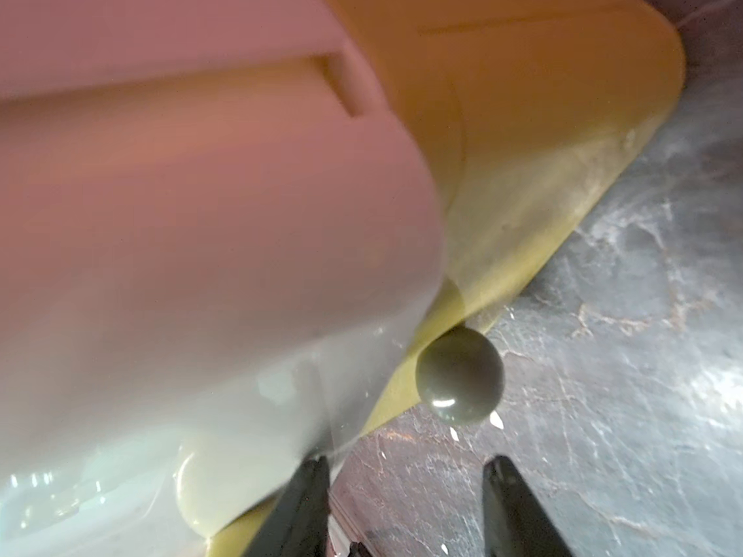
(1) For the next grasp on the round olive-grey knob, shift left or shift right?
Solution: Right
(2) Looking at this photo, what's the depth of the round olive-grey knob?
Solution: 13.4 cm
